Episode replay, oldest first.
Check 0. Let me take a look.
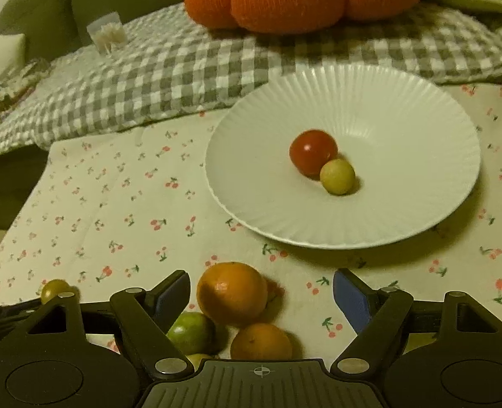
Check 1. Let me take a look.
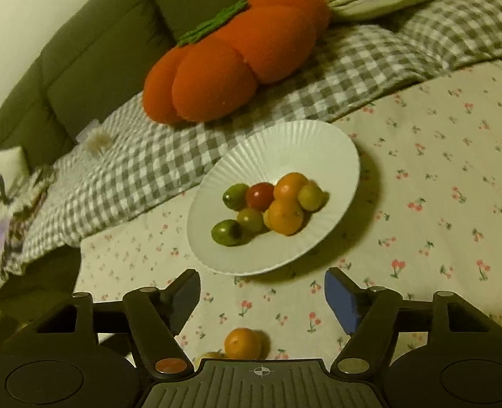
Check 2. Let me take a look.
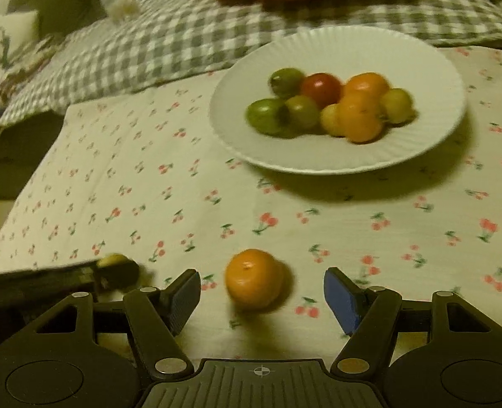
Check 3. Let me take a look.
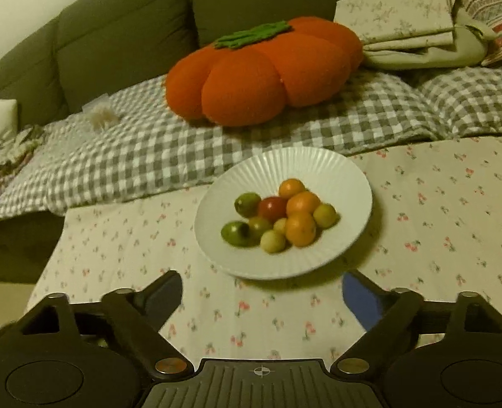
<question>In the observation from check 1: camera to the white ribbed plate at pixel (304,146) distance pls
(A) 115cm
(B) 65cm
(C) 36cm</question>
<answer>(C) 36cm</answer>
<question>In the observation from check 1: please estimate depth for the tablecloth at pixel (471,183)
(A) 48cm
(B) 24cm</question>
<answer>(B) 24cm</answer>
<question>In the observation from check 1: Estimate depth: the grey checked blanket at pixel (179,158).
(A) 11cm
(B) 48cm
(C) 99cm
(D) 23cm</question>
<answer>(B) 48cm</answer>
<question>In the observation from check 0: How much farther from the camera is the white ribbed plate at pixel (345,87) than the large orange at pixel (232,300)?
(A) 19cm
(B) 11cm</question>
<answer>(B) 11cm</answer>
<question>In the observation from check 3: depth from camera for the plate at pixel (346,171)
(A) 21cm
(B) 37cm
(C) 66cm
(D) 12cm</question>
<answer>(B) 37cm</answer>
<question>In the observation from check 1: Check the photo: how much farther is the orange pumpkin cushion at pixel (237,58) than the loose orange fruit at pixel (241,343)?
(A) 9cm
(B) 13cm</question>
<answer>(B) 13cm</answer>
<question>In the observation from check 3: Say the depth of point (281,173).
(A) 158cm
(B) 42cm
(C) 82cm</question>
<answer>(B) 42cm</answer>
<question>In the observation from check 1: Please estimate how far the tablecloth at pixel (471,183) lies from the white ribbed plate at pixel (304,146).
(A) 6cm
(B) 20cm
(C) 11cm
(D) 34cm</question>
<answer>(B) 20cm</answer>
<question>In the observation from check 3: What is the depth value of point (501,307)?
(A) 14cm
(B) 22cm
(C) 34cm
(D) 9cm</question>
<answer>(B) 22cm</answer>
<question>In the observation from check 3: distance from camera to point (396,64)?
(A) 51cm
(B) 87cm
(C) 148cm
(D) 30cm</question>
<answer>(A) 51cm</answer>
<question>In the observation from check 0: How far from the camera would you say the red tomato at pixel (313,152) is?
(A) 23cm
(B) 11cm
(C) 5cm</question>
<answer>(A) 23cm</answer>
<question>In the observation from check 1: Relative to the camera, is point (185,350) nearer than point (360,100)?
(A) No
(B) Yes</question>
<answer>(B) Yes</answer>
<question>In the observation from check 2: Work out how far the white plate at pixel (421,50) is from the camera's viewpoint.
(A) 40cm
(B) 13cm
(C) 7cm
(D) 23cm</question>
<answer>(D) 23cm</answer>
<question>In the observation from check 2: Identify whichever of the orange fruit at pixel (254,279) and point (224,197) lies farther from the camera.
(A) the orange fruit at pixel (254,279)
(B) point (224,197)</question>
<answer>(B) point (224,197)</answer>
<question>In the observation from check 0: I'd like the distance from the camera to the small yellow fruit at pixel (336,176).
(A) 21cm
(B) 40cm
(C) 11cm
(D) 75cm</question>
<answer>(A) 21cm</answer>
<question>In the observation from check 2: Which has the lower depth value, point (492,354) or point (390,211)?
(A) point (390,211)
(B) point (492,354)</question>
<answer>(B) point (492,354)</answer>
